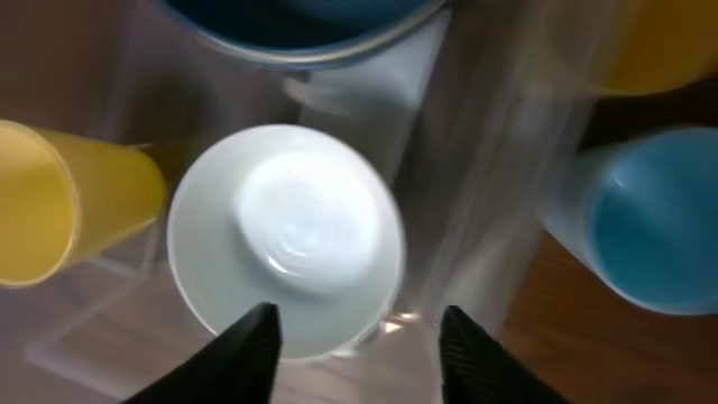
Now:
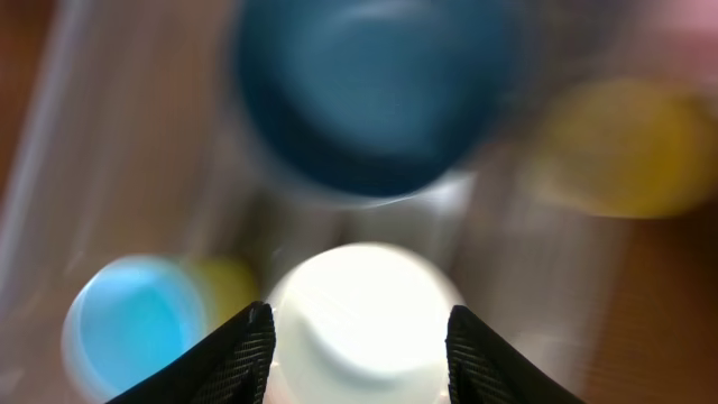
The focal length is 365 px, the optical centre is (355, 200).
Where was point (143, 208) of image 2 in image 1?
[46, 74]
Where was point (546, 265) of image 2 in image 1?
[531, 175]
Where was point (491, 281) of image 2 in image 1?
[465, 189]
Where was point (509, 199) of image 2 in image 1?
[499, 91]
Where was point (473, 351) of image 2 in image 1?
on the gripper
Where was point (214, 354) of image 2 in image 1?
on the gripper
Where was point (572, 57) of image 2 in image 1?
out of view
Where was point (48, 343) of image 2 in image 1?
out of view
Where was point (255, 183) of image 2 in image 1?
[188, 51]
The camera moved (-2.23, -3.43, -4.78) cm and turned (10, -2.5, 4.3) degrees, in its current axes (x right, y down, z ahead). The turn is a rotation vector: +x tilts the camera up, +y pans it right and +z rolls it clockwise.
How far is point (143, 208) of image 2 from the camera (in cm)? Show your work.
Match in image 1: (46, 74)
Lens distortion: small
Without the rotation = (46, 74) rotated by (-10, 2.5, -4.3) degrees = (77, 166)
Parallax in x = 77 - 143 = -66 px
Pixels from centre = 77 - 355 = -278 px
Depth = (focal length · move right - pixels from centre · move ahead) / parallax = (365 · (-2.23) - (-278) · (-4.78)) / (-66) = (-813.95 - 1328.84) / (-66) = -2142.79 / (-66) = 32.5 cm
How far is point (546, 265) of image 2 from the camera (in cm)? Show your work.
Match in image 1: (531, 175)
Lens distortion: small
Without the rotation = (531, 175) rotated by (-10, 2.5, -4.3) degrees = (551, 225)
Parallax in y = 225 - 265 = -40 px
Pixels from centre = 225 - 200 = 25 px
Depth = (focal length · move down - pixels from centre · move ahead) / parallax = (365 · (-3.43) - 25 · (-4.78)) / (-40) = (-1251.95 - (-119.5)) / (-40) = -1132.45 / (-40) = 28.3 cm
